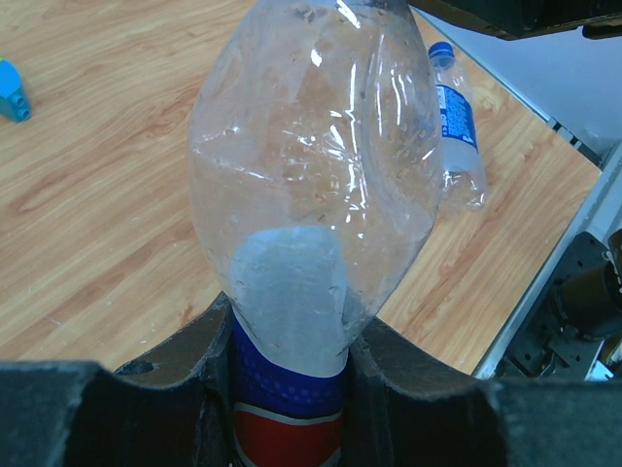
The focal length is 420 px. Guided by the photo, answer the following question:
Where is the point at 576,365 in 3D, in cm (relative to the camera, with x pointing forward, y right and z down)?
(40.4, 25.2, 12.5)

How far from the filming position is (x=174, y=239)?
349mm

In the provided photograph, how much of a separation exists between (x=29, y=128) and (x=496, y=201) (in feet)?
1.547

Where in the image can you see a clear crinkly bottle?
[312,146]

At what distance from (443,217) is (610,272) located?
0.152m

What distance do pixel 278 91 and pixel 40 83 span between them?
1.300ft

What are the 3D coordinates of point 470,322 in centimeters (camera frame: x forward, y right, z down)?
(39.8, 14.9, 8.3)

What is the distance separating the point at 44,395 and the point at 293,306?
0.168 ft

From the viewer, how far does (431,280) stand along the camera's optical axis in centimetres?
40.6

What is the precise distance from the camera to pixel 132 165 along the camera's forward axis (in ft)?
1.208

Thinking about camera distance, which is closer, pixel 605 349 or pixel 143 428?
pixel 143 428

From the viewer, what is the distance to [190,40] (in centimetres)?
45.2

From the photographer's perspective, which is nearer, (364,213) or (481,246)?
(364,213)

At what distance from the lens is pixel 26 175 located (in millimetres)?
337

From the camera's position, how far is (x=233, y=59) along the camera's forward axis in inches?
3.65

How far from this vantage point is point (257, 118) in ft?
0.280

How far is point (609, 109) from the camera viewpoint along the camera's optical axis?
1.949 feet

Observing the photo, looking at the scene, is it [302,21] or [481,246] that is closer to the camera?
[302,21]
